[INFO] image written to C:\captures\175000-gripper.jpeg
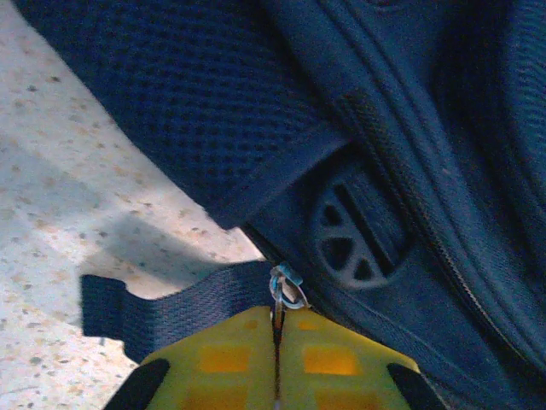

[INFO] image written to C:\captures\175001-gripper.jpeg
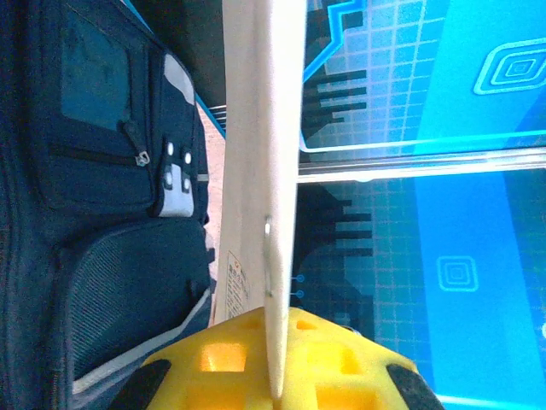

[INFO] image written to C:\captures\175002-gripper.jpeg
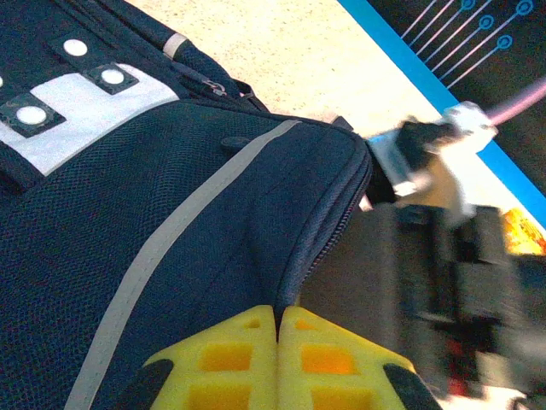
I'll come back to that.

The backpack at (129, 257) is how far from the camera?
The image puts the backpack at (129, 257) at a depth of 15.5 cm.

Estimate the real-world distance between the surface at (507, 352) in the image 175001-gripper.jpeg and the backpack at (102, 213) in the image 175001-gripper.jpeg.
A string stretched from the surface at (507, 352) in the image 175001-gripper.jpeg to the backpack at (102, 213) in the image 175001-gripper.jpeg would measure 74.5 cm.

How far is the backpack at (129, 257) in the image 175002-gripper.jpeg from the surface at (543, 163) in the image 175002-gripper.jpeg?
Going straight from the backpack at (129, 257) in the image 175002-gripper.jpeg to the surface at (543, 163) in the image 175002-gripper.jpeg covers 59.7 cm.

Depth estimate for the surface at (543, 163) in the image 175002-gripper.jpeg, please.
Measured from the camera, the surface at (543, 163) in the image 175002-gripper.jpeg is 50.0 cm away.

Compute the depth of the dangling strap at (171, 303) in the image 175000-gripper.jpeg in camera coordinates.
Along the camera's viewing axis, the dangling strap at (171, 303) in the image 175000-gripper.jpeg is 13.4 cm out.

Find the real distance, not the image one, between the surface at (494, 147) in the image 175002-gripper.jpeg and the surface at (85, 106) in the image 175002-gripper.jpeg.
Measured point to point, the surface at (494, 147) in the image 175002-gripper.jpeg and the surface at (85, 106) in the image 175002-gripper.jpeg are 56.4 cm apart.

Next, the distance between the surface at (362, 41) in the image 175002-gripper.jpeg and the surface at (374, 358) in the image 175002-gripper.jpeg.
The direct distance between the surface at (362, 41) in the image 175002-gripper.jpeg and the surface at (374, 358) in the image 175002-gripper.jpeg works out to 51.0 cm.

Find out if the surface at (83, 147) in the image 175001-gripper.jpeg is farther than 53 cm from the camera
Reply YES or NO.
NO

